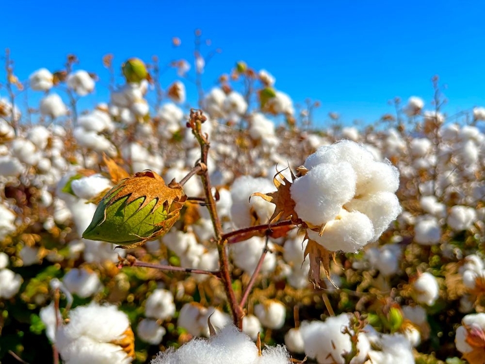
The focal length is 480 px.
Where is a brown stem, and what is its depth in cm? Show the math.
Location: (215, 218)
Edge pixels: (193, 111), (238, 327)
Apparent size = √((238 - 193)² + (327 - 111)²) = 221 px
Real size ≈ 11.5 cm
Depth = focal length · real size / apparent size = 480 · 11.5 / 221 = 25.0 cm
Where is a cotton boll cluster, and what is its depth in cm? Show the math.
Location: (223, 351)
Edge pixels: (152, 361), (285, 350)
Apparent size = √((285 - 152)² + (361 - 350)²) = 133 px
Real size ≈ 5.7 cm
Depth = focal length · real size / apparent size = 480 · 5.7 / 133 = 20.6 cm
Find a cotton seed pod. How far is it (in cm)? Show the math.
Location: (137, 210)
Edge pixels: (83, 236), (181, 188)
Apparent size = √((181 - 83)² + (236 - 188)²) = 109 px
Real size ≈ 5.1 cm
Depth = focal length · real size / apparent size = 480 · 5.1 / 109 = 22.5 cm
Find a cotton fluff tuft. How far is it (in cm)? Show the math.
Location: (346, 196)
Edge pixels: (332, 146), (360, 248)
Apparent size = √((360 - 332)² + (248 - 146)²) = 106 px
Real size ≈ 4.6 cm
Depth = focal length · real size / apparent size = 480 · 4.6 / 106 = 20.8 cm
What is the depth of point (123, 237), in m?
0.221
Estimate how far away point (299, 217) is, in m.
0.209
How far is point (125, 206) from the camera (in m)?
0.218
